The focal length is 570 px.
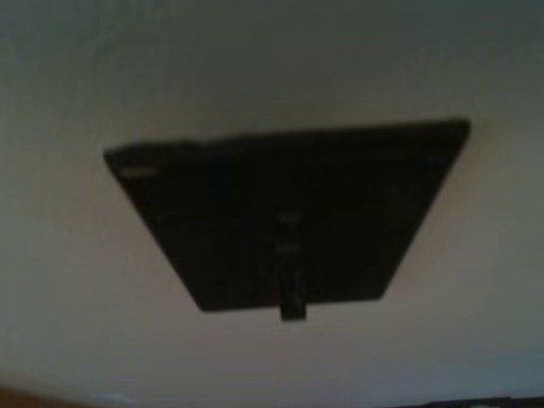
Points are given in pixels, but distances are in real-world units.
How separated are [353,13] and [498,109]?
0.119 ft

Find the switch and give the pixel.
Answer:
[291, 219]

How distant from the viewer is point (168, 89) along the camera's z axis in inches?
3.51

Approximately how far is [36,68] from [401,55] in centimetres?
5.3

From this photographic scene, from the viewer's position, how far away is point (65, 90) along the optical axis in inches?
3.48

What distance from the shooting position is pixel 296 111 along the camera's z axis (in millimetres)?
96

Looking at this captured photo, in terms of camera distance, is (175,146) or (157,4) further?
(175,146)

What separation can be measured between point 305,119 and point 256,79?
0.014 meters

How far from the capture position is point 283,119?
9.8cm

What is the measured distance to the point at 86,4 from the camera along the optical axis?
0.243 feet

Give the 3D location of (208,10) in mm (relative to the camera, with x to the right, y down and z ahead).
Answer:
(-8, -25, 76)

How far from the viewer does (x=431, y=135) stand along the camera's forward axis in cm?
10.1

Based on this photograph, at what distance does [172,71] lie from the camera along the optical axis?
8.6 centimetres

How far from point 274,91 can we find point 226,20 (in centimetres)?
1.6

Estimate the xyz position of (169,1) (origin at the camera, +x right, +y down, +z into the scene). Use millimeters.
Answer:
(-13, -26, 74)

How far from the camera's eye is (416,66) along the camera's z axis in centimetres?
8.7
